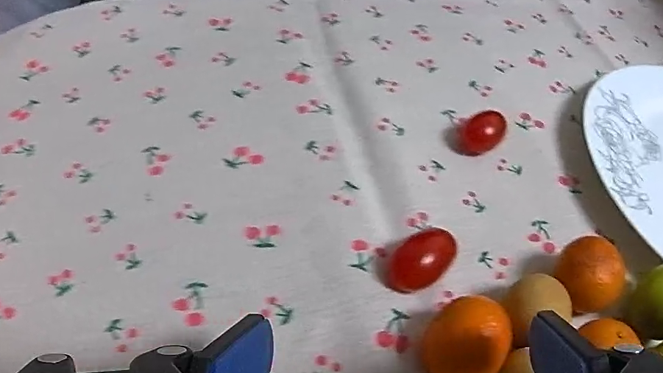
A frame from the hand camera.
(1) Starting from the small orange @ [467, 337], which way in the image do you go to reach the cherry tomato @ [426, 254]: up or down?
A) down
B) up
Solution: B
(2) The cherry tomato @ [426, 254]: which way does the white plate @ [659, 128] have to move to get there, right or left?
A) left
B) right
Solution: A
(3) Up or down in the image: which way must the white plate @ [659, 128] move to reach the small orange @ [467, 337]?
A) down
B) up
Solution: A
(4) To get the small orange @ [467, 337] over to the white plate @ [659, 128], would it have to go right or left in the image?
A) right
B) left
Solution: A
(5) Is the cherry tomato @ [426, 254] narrow enough for the jaws at an opening of 0.0081 metres?
A) Yes
B) No
Solution: B
